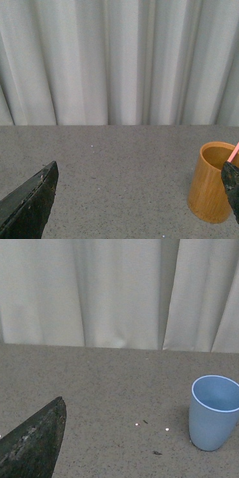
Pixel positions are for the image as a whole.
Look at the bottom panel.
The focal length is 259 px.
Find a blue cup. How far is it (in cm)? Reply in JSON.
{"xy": [216, 411], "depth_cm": 33.7}
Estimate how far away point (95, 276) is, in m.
0.566
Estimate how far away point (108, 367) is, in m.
0.583
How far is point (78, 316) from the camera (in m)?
0.607
